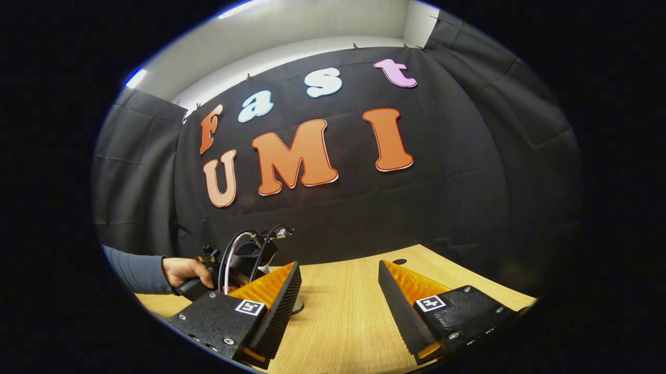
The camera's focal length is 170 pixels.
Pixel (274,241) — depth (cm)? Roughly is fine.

69

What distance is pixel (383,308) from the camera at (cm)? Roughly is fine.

25

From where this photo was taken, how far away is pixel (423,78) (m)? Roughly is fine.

0.57

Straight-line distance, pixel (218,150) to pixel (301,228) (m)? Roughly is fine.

0.69

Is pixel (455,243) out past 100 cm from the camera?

no

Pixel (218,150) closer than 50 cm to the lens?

no

